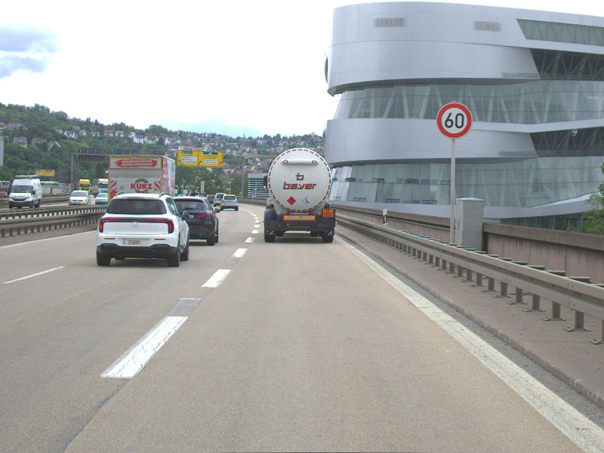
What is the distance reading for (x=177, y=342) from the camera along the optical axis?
46.9ft

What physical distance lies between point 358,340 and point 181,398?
458cm

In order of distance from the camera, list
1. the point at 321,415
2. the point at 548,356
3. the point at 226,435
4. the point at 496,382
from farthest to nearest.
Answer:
the point at 548,356, the point at 496,382, the point at 321,415, the point at 226,435

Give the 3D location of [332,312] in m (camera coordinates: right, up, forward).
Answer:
(0.43, -1.21, 18.34)

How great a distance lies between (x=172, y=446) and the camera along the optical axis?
324 inches

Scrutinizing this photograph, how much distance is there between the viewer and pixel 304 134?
45.3 metres

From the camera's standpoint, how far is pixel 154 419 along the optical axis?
9.22m

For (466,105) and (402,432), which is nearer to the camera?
(402,432)

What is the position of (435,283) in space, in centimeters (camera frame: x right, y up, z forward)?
(247, -105, 2396)

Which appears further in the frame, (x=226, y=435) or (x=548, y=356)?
(x=548, y=356)

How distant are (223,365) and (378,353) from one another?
183cm

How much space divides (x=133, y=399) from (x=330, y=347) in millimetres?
4087

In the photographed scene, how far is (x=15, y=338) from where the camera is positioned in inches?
566

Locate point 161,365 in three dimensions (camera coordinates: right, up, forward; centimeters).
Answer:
(-132, -130, 1217)

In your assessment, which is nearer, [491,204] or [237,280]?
[237,280]

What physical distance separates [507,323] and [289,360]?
4286 mm

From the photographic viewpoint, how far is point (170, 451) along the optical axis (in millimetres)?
7947

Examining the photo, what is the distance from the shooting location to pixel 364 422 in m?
9.08

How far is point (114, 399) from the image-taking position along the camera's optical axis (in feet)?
33.1

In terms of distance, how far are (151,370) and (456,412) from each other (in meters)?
3.33

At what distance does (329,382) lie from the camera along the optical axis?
36.4ft

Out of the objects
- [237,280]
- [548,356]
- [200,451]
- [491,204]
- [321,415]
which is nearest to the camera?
[200,451]

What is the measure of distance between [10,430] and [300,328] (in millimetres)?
7475
